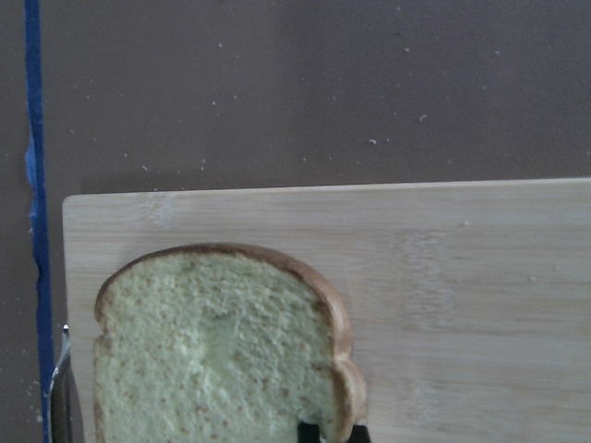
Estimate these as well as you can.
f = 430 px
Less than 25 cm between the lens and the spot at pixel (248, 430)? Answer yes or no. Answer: yes
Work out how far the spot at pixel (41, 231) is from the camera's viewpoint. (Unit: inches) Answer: around 8.9 in
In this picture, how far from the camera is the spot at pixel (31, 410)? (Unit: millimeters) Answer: around 233 mm
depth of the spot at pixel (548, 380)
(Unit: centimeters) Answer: around 15.3 cm
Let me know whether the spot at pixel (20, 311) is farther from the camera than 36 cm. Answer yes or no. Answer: no
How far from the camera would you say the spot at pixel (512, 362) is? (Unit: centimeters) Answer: around 15.6 cm
